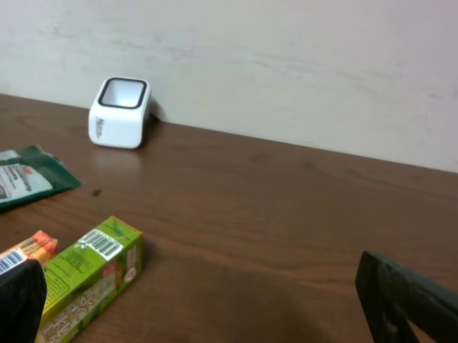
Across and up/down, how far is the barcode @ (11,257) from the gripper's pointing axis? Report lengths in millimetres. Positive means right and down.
[-136, 83]
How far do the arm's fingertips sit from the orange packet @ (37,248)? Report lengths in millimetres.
194
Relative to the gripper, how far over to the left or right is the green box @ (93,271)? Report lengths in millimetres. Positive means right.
-75
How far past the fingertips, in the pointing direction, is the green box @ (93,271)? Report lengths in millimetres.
103
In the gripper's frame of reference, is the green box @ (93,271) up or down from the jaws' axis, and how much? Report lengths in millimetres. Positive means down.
90
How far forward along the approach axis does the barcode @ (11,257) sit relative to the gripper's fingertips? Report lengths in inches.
4.2
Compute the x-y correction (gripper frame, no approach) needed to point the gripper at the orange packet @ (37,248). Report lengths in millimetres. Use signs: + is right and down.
[-124, 85]
